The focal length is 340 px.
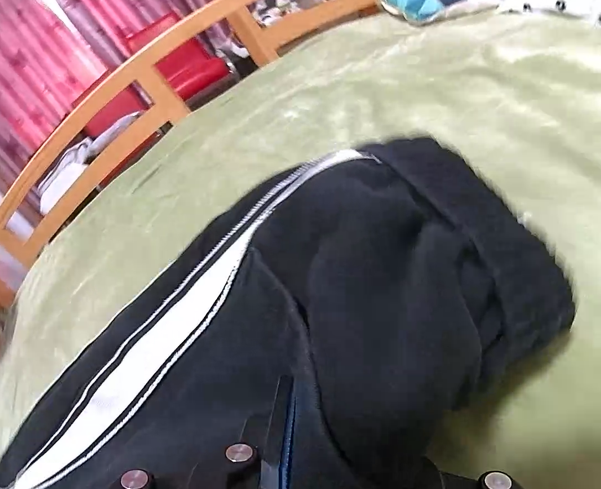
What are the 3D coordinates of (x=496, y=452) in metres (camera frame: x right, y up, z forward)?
(0.089, -0.090, 0.113)

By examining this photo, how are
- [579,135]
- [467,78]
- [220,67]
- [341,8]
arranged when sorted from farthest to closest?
[220,67] → [341,8] → [467,78] → [579,135]

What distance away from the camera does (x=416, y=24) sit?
2.040 ft

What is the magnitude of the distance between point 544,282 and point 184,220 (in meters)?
0.407

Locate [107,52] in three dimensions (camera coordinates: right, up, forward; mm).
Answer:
(-1155, 1215, 1591)

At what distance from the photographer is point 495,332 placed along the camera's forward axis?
122mm

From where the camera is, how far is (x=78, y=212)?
859 mm

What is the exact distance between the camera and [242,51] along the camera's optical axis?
151.4 centimetres

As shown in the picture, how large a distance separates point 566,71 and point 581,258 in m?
0.297

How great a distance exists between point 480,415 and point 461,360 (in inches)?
1.94

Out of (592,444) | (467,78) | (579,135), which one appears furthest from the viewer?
(467,78)

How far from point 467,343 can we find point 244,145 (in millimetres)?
457

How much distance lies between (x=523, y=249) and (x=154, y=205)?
0.538 meters

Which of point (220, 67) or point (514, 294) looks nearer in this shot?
point (514, 294)

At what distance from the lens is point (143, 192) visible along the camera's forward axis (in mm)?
630

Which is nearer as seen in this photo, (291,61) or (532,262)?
(532,262)

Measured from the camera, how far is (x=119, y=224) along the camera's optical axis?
1.925ft

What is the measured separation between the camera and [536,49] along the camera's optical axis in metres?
0.346

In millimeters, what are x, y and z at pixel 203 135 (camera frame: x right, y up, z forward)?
(-197, 226, 658)

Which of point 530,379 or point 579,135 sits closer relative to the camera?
point 530,379

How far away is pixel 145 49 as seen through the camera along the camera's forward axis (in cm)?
69.9

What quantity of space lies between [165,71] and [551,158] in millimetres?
1998

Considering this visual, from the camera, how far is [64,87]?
1.612 meters
